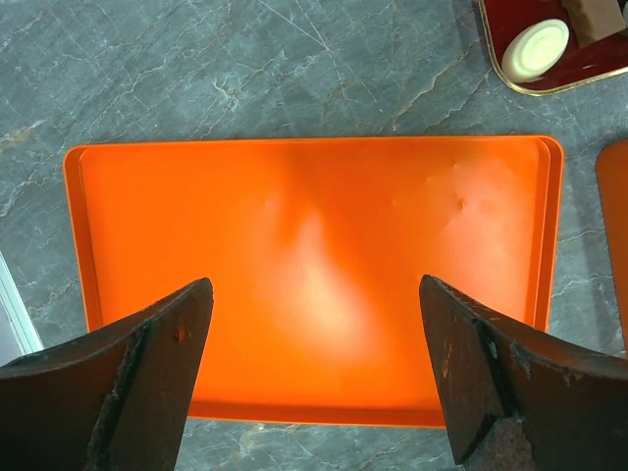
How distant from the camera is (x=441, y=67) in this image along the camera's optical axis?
0.238m

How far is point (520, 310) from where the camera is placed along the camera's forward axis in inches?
10.34

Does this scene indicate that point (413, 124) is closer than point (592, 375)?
No

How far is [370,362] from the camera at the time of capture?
0.280 meters

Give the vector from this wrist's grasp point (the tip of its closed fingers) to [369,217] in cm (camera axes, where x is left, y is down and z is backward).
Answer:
(-3.5, -3.2, -11.0)

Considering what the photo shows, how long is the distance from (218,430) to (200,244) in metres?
0.151

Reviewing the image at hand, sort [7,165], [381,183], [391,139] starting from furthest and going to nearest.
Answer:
[7,165] → [381,183] → [391,139]

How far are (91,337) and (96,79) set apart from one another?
23.3 cm

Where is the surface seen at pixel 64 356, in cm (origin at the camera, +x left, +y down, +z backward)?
(5.0, 2.4, -7.5)

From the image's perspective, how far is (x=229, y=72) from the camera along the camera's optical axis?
24.9 cm

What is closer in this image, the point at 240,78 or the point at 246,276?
the point at 240,78

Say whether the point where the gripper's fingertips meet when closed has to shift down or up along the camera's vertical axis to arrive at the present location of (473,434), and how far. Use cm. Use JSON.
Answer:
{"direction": "down", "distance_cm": 3.2}

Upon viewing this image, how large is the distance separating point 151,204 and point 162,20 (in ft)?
0.397

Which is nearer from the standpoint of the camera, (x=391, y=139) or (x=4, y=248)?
(x=391, y=139)

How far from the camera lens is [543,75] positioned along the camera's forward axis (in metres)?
0.229

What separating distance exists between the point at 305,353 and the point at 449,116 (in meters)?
0.191

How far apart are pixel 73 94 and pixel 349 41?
0.191 meters

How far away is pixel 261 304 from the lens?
0.278 m

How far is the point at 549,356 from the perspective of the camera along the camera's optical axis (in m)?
0.072

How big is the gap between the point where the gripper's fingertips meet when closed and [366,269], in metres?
0.122

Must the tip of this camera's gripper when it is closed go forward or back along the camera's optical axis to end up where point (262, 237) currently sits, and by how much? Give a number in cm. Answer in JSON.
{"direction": "forward", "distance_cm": 11.9}

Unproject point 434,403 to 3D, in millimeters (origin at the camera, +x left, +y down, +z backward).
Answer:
(-84, 123, -282)

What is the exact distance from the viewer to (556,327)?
0.264 metres

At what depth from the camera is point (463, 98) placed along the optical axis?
0.240 metres

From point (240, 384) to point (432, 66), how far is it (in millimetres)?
260

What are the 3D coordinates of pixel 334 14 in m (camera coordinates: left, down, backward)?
(-0.009, -0.138, -0.237)

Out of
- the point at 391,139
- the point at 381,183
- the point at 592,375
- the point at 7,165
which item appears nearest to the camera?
the point at 592,375
